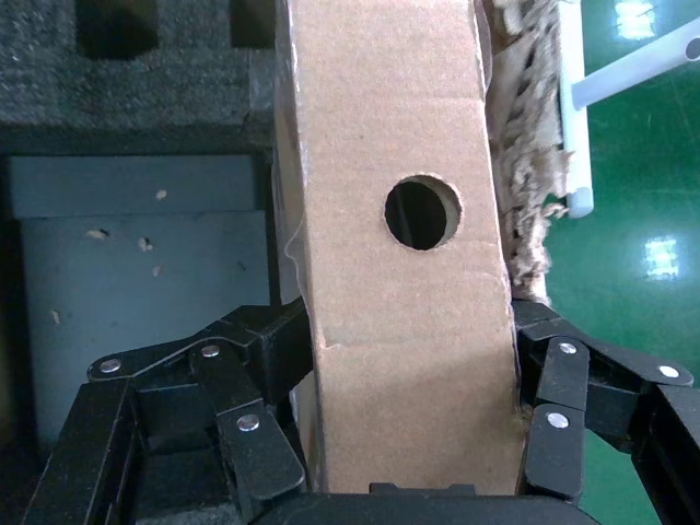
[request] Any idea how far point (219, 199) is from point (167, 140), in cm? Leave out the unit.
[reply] 6.6
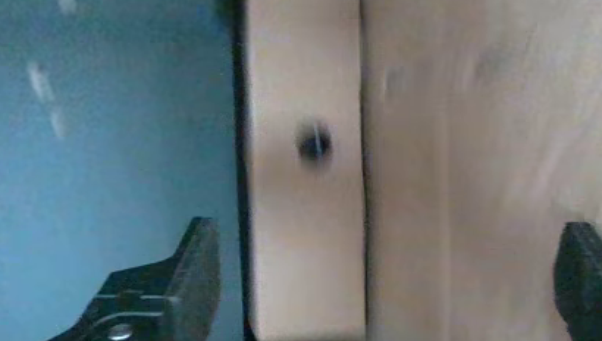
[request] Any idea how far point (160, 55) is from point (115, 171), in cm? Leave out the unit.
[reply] 5.8
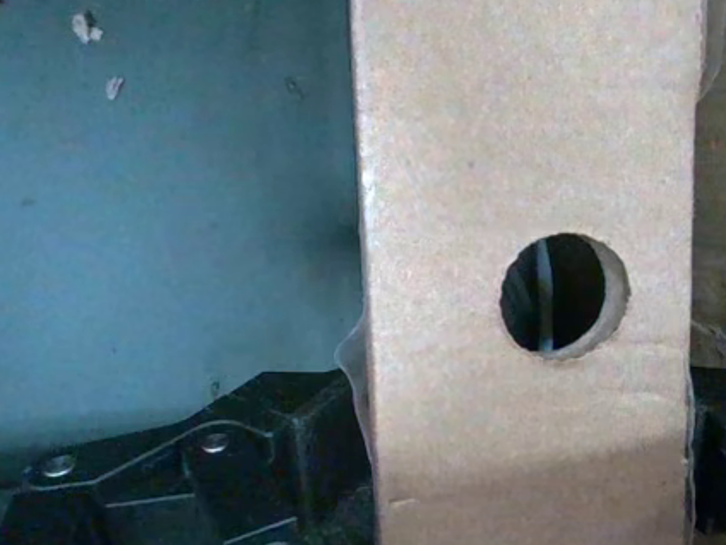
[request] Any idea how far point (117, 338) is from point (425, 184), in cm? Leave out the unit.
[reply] 20.3
